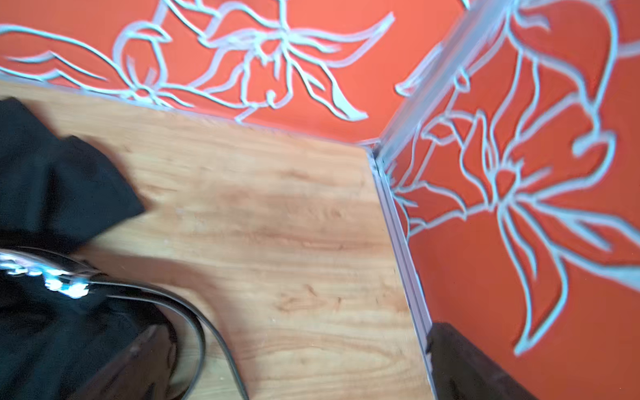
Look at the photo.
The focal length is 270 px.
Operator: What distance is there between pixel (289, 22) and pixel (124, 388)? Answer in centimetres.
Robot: The distance separating pixel (289, 22) and pixel (124, 388) is roughly 46 centimetres.
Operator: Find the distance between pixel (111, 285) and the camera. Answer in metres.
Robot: Pixel (111, 285) lies at roughly 0.24 metres from the camera.
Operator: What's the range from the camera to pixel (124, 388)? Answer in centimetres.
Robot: Pixel (124, 388) appears at a camera distance of 7 centimetres.
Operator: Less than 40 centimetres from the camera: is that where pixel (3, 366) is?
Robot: Yep
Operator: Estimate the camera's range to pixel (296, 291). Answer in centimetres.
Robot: In camera coordinates, pixel (296, 291) has a depth of 34 centimetres.
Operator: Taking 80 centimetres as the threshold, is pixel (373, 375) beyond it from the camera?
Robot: Nope
